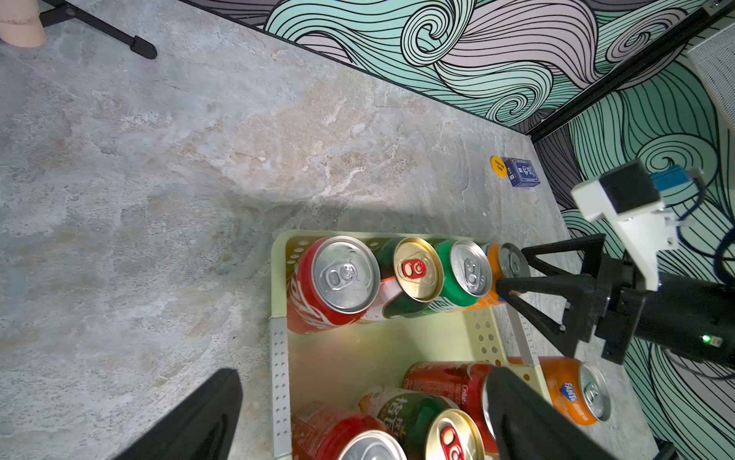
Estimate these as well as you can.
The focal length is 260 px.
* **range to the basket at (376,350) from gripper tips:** 8.5 inches
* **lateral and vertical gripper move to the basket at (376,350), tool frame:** 0.6 inches to the right, 6.2 inches down
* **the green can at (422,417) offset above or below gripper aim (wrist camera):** 4.0 inches down
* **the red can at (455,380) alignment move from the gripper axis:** 3.3 inches to the right, 4.9 inches down
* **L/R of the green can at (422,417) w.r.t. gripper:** right
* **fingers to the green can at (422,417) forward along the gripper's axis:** 1.8 inches
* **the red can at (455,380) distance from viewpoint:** 9.0 inches
